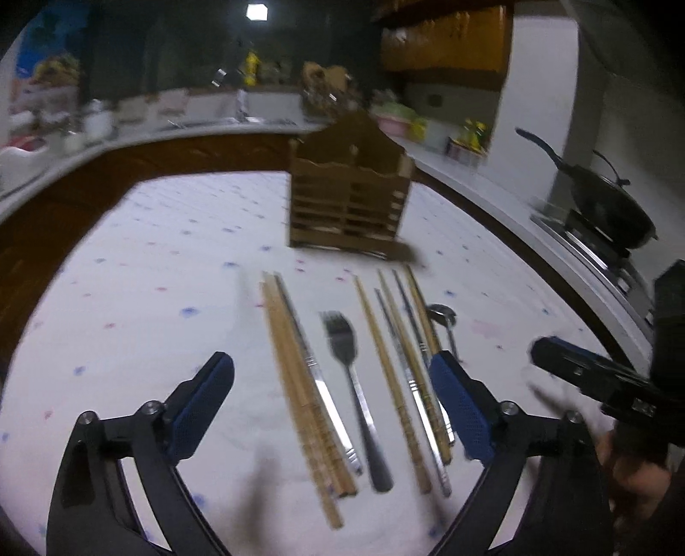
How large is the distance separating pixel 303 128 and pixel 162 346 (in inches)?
50.22

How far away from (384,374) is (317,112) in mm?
1670

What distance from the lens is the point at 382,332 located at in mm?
245

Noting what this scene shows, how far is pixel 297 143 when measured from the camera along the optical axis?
10.76 inches

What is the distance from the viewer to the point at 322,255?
0.336 metres

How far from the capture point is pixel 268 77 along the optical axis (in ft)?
4.487

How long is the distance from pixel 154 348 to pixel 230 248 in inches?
6.67

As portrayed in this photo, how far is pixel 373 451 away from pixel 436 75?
166.9cm

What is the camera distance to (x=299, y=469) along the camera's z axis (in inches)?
5.41

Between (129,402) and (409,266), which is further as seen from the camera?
(409,266)

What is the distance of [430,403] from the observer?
0.186 meters

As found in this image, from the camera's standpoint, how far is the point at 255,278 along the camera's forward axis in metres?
0.283

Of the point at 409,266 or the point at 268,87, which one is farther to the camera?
the point at 268,87

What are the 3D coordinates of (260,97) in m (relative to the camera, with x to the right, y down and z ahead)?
(-0.454, -1.213, 1.397)

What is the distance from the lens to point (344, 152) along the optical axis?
12.67 inches

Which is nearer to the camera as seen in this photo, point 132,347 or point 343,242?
point 132,347

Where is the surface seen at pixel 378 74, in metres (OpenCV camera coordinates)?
(0.375, -1.585, 1.539)

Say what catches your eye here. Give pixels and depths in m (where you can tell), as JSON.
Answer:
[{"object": "fork", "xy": [343, 342], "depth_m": 0.230}, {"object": "black wok", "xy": [612, 205]}, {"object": "flowered tablecloth", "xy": [150, 278], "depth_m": 0.254}, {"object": "wooden utensil holder", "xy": [349, 201], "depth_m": 0.307}, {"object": "spoon", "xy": [441, 314], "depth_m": 0.273}]
